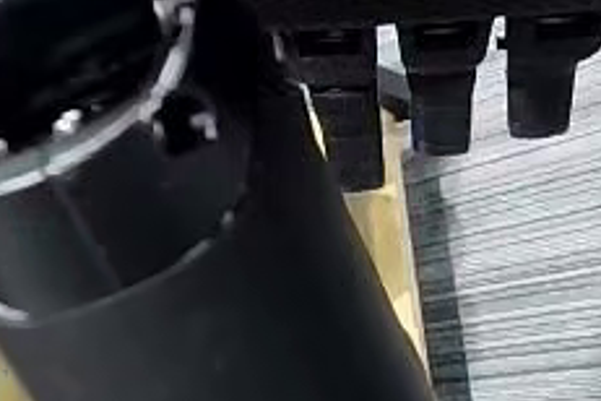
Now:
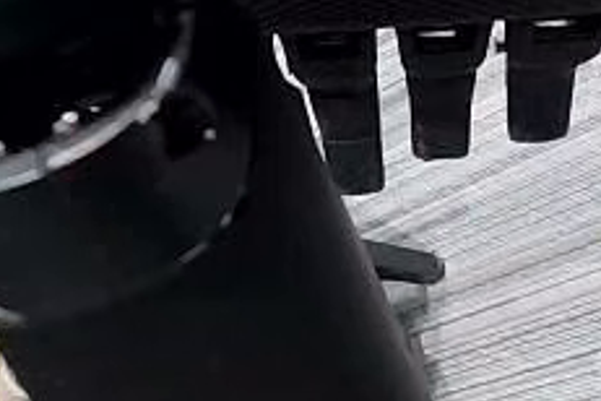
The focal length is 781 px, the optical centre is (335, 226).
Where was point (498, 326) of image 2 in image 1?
[519, 174]
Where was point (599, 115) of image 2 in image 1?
out of view
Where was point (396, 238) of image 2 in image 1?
hidden
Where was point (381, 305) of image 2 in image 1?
on the gripper
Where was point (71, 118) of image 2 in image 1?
on the gripper
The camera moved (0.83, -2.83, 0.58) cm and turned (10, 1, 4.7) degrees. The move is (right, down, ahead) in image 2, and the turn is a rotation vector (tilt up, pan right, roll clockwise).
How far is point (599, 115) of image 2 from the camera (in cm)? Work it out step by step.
Match in image 1: out of view, so can't triangulate
Depth by eye ≈ 67.8 cm
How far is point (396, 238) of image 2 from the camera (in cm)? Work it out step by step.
Match in image 1: hidden, so can't triangulate
Depth by eye ≈ 78.6 cm
